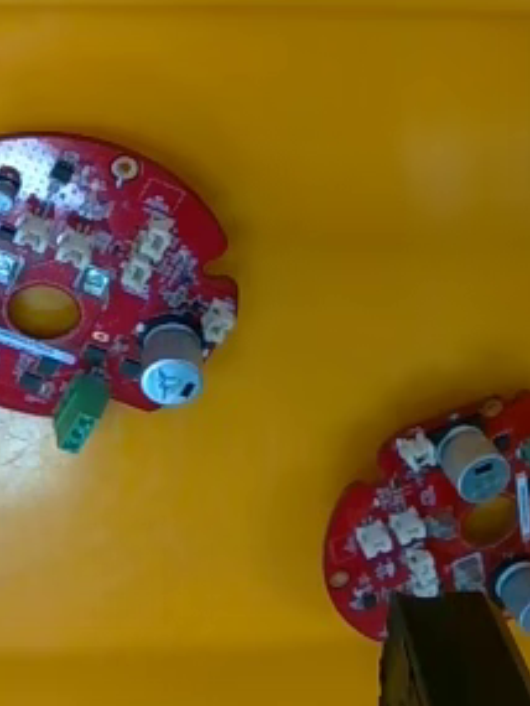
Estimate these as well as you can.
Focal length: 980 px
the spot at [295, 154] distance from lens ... 10 in
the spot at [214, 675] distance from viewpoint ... 14 in
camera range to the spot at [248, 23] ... 9 in
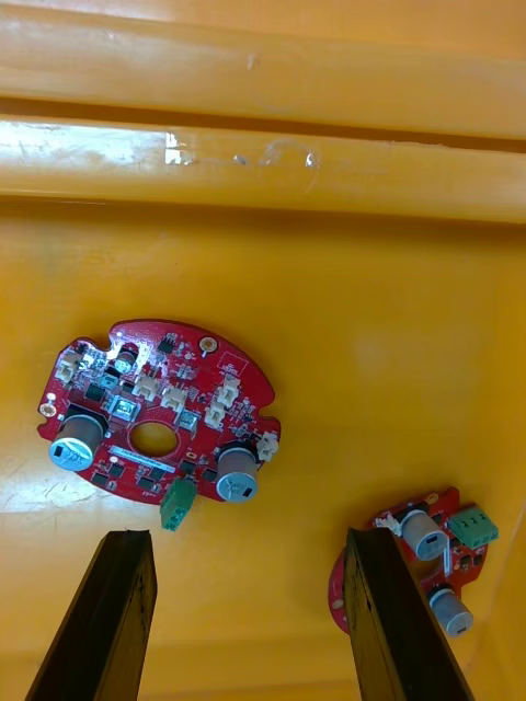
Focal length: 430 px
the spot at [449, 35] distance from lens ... 6 in
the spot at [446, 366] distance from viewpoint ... 7 in
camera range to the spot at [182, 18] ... 5 in
